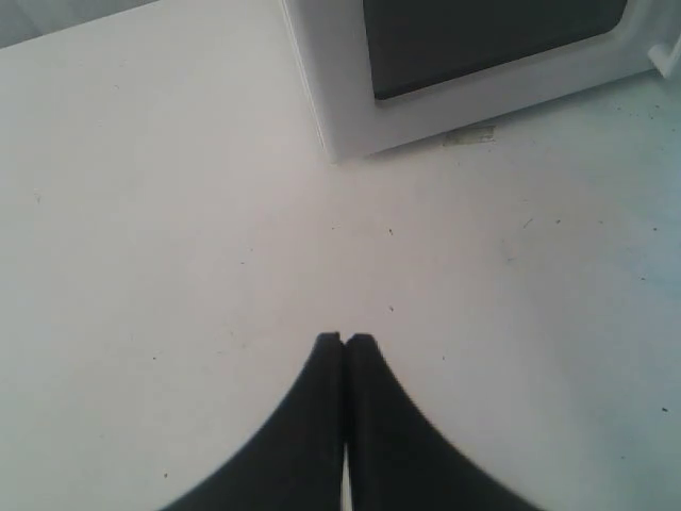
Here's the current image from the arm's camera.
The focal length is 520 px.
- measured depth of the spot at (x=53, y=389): 46.1 centimetres.
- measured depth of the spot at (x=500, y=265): 45.9 centimetres.
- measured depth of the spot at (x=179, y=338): 46.8 centimetres.
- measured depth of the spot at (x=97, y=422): 44.0 centimetres.
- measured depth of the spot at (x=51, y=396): 45.8 centimetres.
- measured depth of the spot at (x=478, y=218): 48.7 centimetres.
